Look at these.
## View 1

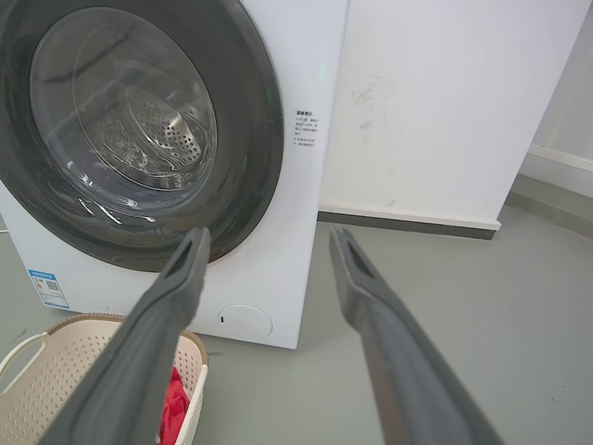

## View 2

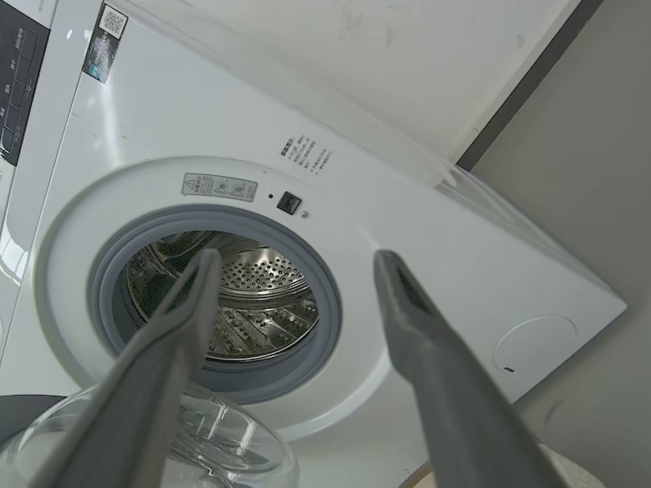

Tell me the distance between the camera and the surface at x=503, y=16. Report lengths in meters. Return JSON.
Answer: {"value_m": 0.87}
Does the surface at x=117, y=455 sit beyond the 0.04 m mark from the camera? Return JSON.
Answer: {"value": true}
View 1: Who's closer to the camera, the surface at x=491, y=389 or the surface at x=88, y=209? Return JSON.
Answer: {"value": "surface at x=88, y=209"}
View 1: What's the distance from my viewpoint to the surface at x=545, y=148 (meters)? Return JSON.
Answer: {"value_m": 1.46}
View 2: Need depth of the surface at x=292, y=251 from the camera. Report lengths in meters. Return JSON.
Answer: {"value_m": 0.47}
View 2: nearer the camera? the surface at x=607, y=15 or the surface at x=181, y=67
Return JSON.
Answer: {"value": "surface at x=181, y=67"}
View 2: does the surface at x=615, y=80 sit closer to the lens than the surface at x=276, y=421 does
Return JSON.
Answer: {"value": false}
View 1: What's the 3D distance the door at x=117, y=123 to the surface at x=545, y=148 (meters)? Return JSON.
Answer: {"value_m": 1.74}
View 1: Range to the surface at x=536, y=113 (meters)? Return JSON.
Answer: {"value_m": 0.94}
